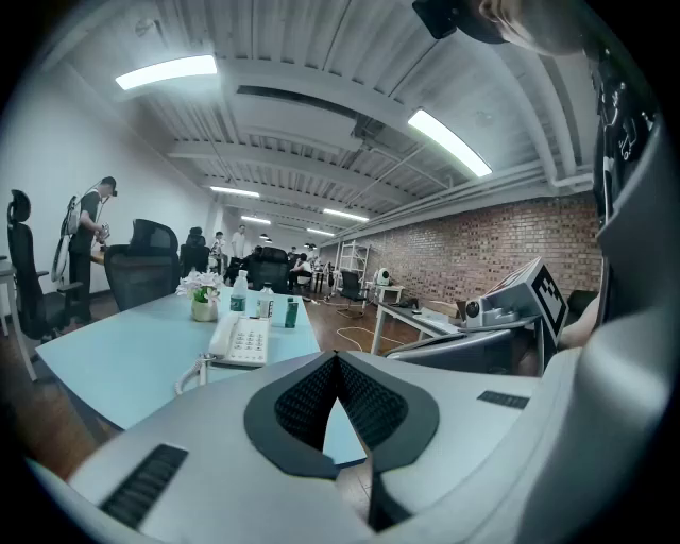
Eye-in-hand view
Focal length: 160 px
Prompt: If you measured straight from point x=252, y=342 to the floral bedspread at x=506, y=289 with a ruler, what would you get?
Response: I can't answer that: there isn't a floral bedspread in the photo.

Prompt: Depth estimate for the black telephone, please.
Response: I can't find the black telephone in this picture.

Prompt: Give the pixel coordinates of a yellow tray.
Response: I can't see the yellow tray here.

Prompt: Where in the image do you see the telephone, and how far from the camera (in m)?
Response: x=242, y=339, 0.42 m

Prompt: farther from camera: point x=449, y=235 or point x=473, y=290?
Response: Looks like point x=449, y=235.

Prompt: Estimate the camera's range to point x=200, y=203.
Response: Roughly 3.31 m from the viewpoint.

